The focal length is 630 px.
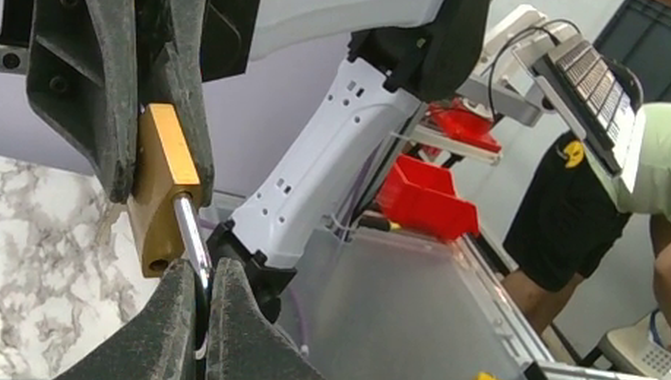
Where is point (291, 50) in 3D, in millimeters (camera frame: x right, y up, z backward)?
(-60, 181, -825)

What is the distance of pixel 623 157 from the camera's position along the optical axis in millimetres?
733

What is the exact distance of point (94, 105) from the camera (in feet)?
0.626

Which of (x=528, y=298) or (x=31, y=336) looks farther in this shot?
(x=528, y=298)

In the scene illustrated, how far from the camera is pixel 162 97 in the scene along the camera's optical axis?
0.573 ft

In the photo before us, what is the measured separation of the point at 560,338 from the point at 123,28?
8.626 feet

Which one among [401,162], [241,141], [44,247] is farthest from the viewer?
[401,162]

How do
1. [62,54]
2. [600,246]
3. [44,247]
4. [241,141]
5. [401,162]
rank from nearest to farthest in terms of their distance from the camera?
[62,54] < [44,247] < [241,141] < [401,162] < [600,246]

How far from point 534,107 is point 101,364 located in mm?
904

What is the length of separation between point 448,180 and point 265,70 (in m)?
0.491

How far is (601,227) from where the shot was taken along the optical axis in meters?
1.875

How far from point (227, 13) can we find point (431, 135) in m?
1.225

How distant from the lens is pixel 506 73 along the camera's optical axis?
0.872 meters

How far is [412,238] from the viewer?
108.2 centimetres

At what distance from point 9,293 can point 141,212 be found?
50.6cm

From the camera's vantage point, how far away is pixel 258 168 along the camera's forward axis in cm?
92.3

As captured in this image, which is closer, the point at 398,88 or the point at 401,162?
the point at 398,88

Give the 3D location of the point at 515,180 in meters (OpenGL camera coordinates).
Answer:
(0.716, 0.038, -2.720)

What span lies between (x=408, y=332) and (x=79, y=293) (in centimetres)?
43.3

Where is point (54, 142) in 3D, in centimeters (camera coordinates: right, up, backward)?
(-36.7, 6.3, -78.5)

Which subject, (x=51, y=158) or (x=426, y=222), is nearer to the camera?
(x=51, y=158)

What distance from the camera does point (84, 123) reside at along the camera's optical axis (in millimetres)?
195

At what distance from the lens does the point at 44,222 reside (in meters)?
0.685
